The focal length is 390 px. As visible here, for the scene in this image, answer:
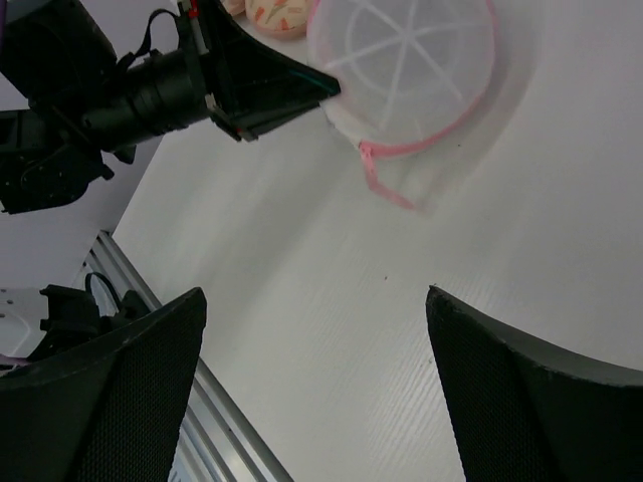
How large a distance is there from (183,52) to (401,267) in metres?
0.25

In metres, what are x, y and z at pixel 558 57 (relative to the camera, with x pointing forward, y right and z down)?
(0.320, 0.196, -0.152)

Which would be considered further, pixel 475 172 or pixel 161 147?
pixel 161 147

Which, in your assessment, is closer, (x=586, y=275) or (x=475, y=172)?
(x=586, y=275)

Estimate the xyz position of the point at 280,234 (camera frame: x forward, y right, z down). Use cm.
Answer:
(45.9, -4.5, -0.9)

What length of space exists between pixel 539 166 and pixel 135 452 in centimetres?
32.3

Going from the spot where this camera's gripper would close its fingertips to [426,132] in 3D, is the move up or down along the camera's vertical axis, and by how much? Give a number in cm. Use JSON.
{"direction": "up", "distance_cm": 11.0}

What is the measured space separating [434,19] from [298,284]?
27.5cm

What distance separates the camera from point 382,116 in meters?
0.31

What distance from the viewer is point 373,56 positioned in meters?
0.31

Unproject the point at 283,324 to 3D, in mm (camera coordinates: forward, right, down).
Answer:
(418, -38, 88)

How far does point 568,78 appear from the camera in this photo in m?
0.31

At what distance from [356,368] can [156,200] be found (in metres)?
0.47

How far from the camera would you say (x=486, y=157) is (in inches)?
13.12

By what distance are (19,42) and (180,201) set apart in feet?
1.22

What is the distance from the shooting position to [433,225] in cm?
34.6

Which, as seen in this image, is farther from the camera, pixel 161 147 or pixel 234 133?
pixel 161 147

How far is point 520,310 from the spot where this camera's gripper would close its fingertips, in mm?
205

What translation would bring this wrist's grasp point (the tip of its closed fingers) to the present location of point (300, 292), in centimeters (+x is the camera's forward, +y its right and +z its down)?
(26.8, -1.8, 3.3)

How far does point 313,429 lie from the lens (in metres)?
0.36

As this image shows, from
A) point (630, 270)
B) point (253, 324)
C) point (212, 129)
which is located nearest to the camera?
point (630, 270)

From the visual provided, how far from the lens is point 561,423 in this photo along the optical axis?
67mm

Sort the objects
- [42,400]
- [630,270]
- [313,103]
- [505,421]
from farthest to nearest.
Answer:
[313,103] → [630,270] → [505,421] → [42,400]

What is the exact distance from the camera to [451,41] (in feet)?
1.04

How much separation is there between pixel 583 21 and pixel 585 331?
24.8cm

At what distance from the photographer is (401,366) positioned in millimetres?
329

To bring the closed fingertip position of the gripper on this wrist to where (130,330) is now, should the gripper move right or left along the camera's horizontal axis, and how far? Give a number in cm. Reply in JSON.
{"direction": "left", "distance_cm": 4.8}
